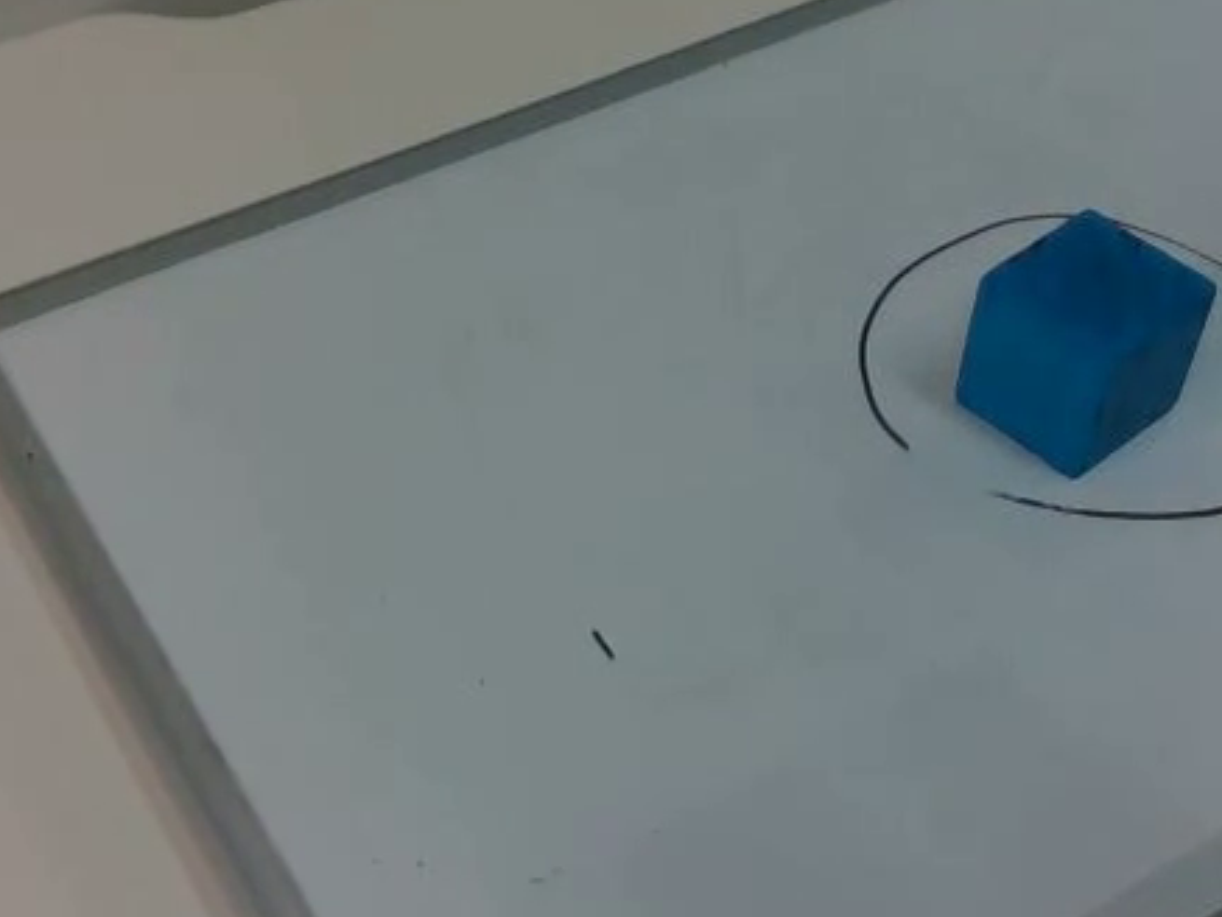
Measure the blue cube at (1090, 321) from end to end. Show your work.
True span ≈ 6.9 cm
Edges: (1017, 443), (1140, 239)
Apparent span = √((1140 − 1017)² + (443 − 239)²) = 238 px
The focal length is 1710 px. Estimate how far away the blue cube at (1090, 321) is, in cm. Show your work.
Distance from the camera = focal length × true span / apparent span = 1710 × 6.9 / 238 = 49.6 cm
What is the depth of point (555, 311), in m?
0.574
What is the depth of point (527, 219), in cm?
60.5
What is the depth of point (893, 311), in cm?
57.2
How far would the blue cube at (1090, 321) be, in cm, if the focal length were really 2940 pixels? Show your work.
Distance from the camera = focal length × true span / apparent span = 2940 × 6.9 / 238 = 85.2 cm
